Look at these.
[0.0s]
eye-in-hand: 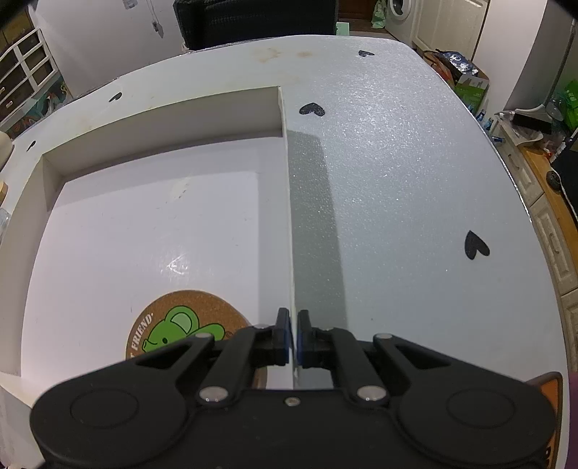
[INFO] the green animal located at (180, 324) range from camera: 159 mm
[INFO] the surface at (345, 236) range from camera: 191 mm
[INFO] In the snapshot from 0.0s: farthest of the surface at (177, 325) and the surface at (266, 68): the surface at (266, 68)
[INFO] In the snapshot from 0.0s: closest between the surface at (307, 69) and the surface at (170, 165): the surface at (170, 165)
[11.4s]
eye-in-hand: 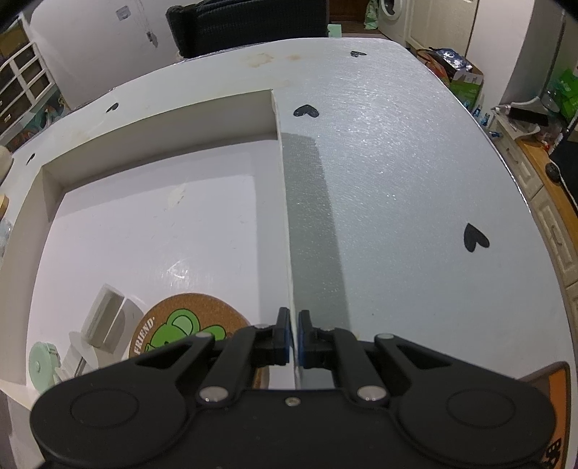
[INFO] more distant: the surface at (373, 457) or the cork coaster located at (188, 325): the cork coaster located at (188, 325)
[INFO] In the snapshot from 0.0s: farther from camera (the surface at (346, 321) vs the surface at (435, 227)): the surface at (435, 227)
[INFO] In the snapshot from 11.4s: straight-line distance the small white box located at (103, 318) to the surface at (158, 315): 44 mm
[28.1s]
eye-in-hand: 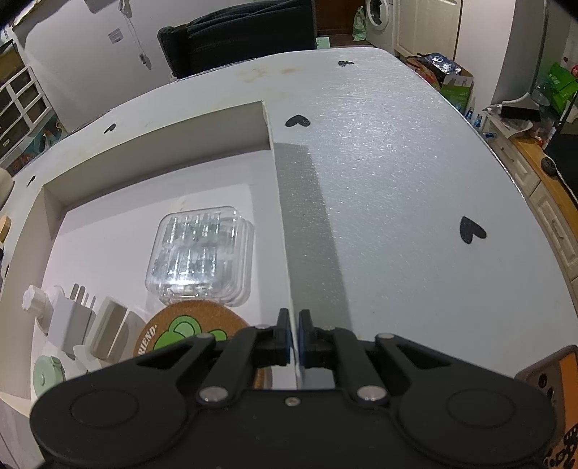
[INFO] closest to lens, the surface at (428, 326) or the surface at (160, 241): the surface at (428, 326)
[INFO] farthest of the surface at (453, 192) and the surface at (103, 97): the surface at (103, 97)
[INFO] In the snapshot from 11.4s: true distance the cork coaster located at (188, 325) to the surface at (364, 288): 118 mm
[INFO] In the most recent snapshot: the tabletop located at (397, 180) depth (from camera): 216 mm
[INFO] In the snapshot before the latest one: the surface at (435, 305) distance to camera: 163 mm
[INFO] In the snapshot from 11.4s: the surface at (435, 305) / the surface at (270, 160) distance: 178 mm
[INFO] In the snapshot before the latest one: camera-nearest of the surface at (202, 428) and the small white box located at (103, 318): the surface at (202, 428)
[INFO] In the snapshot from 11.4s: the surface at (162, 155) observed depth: 247 mm
